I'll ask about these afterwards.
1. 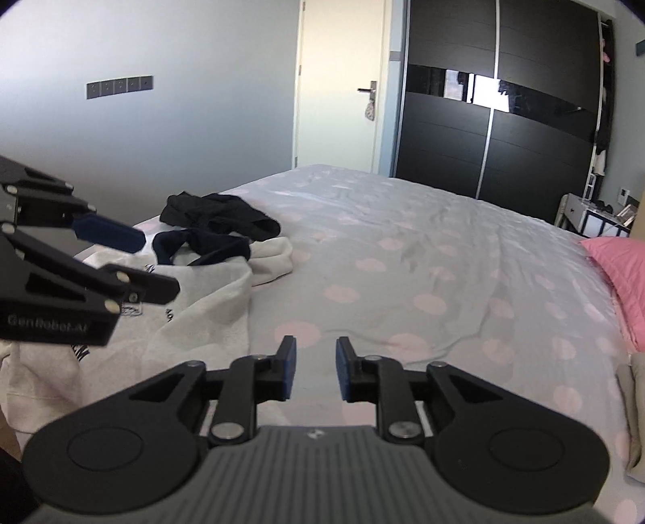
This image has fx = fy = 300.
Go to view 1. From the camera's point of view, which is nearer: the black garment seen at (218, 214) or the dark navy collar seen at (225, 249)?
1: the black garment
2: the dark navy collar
2

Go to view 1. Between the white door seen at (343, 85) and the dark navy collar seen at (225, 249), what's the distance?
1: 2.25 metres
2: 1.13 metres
1

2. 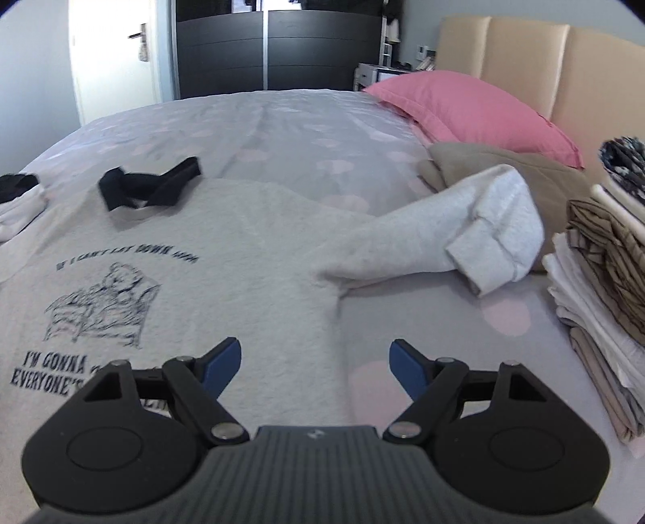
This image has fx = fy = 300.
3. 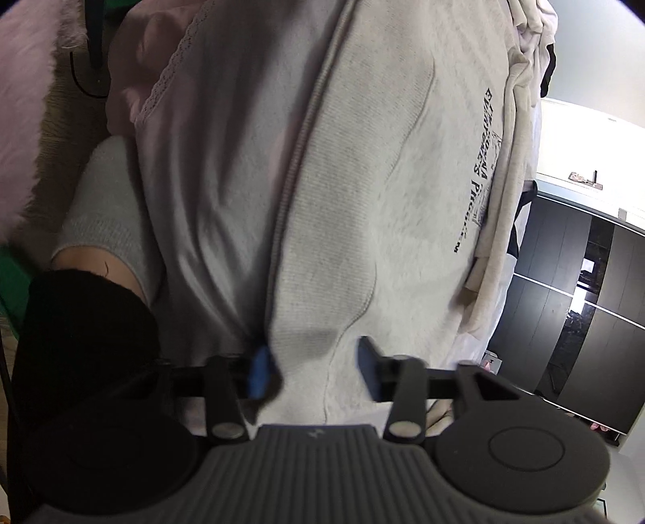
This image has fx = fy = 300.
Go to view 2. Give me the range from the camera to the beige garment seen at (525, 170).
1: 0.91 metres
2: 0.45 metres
2

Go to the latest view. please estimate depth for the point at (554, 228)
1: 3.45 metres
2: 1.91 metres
2

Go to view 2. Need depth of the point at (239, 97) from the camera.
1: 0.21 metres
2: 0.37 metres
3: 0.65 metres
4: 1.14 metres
4

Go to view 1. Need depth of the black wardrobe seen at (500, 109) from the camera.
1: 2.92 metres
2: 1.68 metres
2

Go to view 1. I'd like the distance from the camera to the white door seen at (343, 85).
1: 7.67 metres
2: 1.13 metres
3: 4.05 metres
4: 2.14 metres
4

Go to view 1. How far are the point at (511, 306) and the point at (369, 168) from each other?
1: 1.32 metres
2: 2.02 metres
2

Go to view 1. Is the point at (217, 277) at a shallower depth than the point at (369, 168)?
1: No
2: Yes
2

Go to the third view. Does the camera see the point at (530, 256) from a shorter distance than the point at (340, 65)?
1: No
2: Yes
1

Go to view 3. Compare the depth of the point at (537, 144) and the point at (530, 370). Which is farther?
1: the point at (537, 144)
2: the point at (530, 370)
2

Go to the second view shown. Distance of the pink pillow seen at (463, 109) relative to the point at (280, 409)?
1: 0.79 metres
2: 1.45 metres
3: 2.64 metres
1

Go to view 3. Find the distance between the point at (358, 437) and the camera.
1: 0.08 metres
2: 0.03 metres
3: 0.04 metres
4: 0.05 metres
4

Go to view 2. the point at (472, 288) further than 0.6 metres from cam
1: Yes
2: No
2

